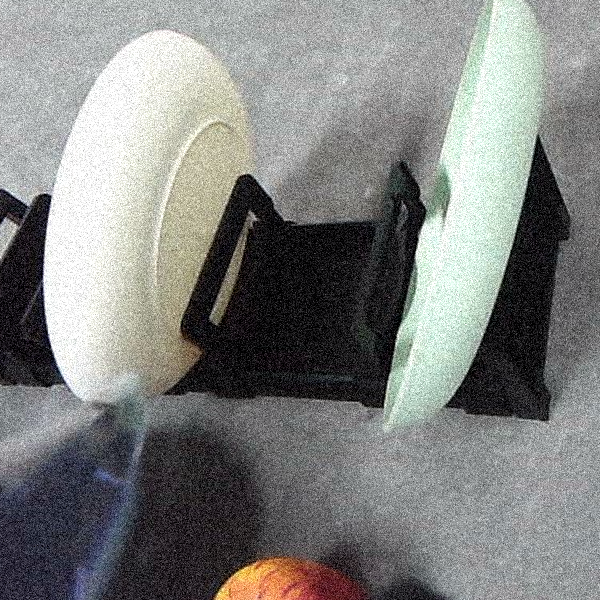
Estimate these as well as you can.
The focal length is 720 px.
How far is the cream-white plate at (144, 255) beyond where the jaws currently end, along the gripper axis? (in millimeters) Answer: 183 millimetres
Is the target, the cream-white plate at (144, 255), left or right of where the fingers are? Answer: Left
